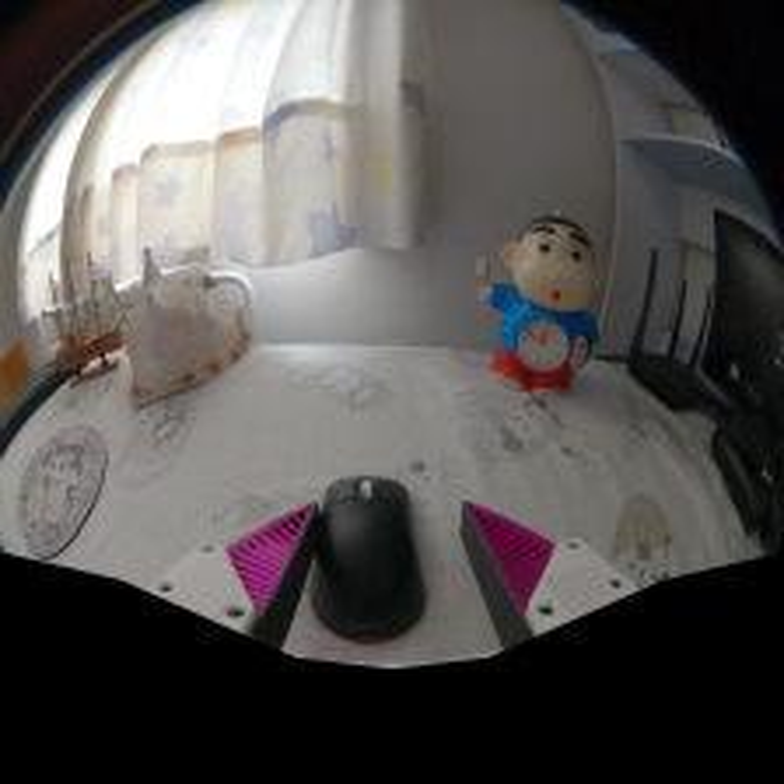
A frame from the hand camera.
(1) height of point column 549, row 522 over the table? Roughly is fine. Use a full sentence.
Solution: Relative to the table, the height of point column 549, row 522 is 0 mm.
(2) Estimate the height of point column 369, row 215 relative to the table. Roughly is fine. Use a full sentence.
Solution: Measured up from the table, point column 369, row 215 is at 190 mm.
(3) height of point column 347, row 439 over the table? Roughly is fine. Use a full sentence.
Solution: Relative to the table, the height of point column 347, row 439 is 0 mm.
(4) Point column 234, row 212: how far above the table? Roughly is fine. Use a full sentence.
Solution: Point column 234, row 212 is 219 mm above the table.
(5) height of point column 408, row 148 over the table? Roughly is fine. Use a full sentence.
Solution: Relative to the table, the height of point column 408, row 148 is 325 mm.
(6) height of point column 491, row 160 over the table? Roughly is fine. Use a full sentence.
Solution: Measured up from the table, point column 491, row 160 is at 343 mm.
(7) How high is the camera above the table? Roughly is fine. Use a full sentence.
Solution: The lens's height over the table is 190 mm.
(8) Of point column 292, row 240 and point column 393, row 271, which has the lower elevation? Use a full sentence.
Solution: The one that's lower is point column 393, row 271.
